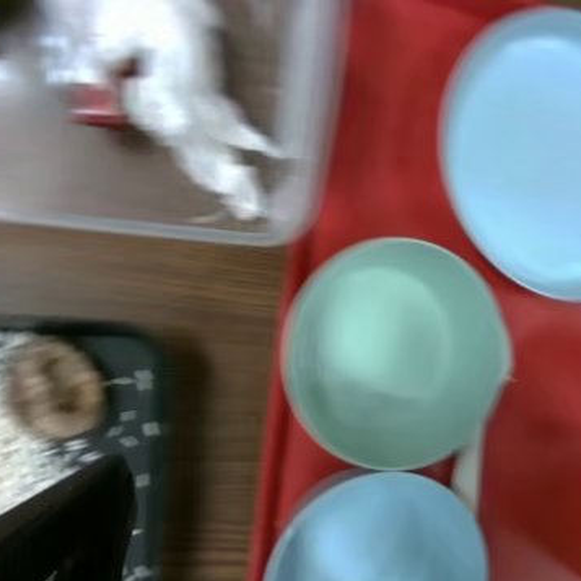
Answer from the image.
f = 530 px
Suppose the photo fades out column by column, beginning on the right. Is the light blue bowl at [383, 531] gone before the middle of the picture?
yes
On a centred gripper, which side is a bumper pad against the light blue bowl at [383, 531] least needed, left or right?
left
